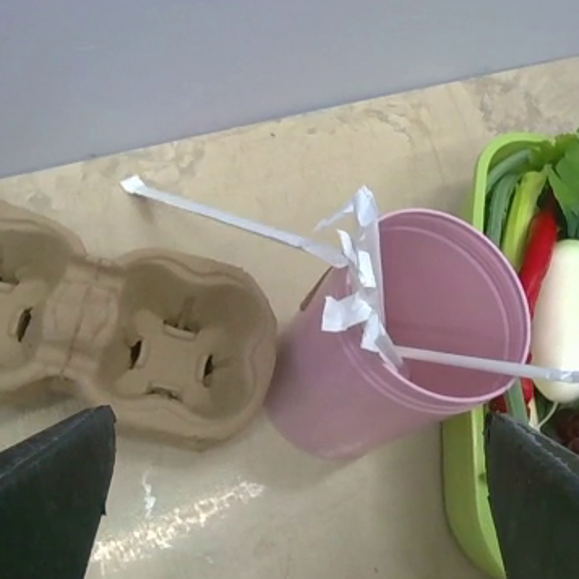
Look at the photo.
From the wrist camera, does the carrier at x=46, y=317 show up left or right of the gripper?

Left.

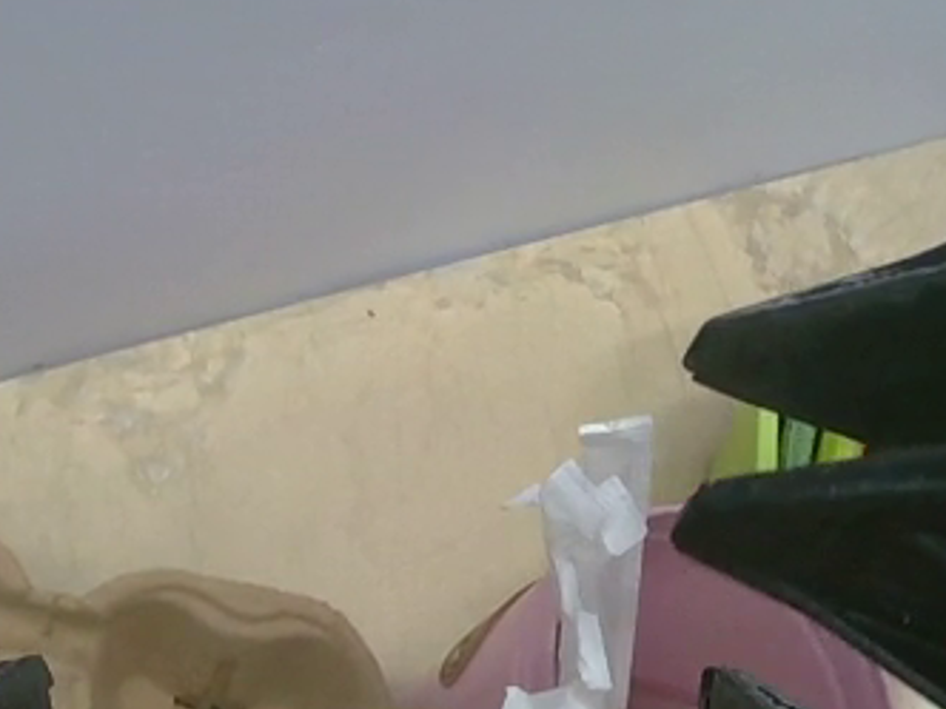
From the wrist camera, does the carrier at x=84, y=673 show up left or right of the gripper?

Left.

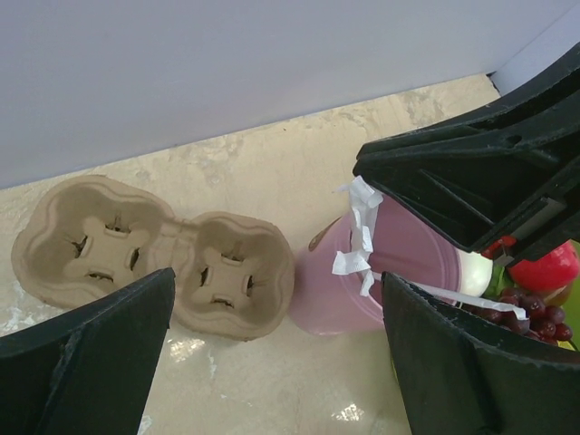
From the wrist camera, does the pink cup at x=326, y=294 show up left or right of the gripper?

Right.

